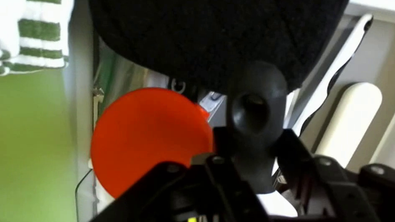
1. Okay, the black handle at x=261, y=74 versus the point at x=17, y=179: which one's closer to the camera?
The black handle at x=261, y=74 is closest.
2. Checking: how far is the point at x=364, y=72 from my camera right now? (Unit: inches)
It's 10.0 inches away.
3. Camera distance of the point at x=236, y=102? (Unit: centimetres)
Somewhere near 15.6 centimetres.
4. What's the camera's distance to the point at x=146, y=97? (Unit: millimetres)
Roughly 192 millimetres from the viewpoint.
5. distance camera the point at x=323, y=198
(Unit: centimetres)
It's about 10.1 centimetres away.
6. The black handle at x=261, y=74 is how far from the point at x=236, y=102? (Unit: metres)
About 0.018 metres apart.
